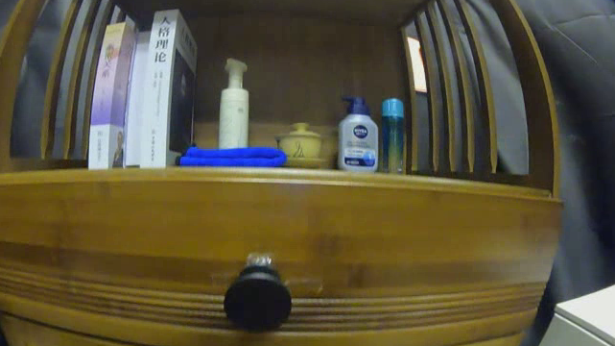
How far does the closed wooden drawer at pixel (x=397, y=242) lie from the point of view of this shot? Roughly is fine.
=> 20cm from the camera.
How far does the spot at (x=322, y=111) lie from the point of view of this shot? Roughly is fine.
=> 57cm from the camera.
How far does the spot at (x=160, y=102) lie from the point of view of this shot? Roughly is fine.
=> 35cm from the camera.
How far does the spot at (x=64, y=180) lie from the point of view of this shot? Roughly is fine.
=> 17cm from the camera.
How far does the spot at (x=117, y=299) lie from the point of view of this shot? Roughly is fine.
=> 18cm from the camera.
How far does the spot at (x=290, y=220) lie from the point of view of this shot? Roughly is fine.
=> 20cm from the camera.
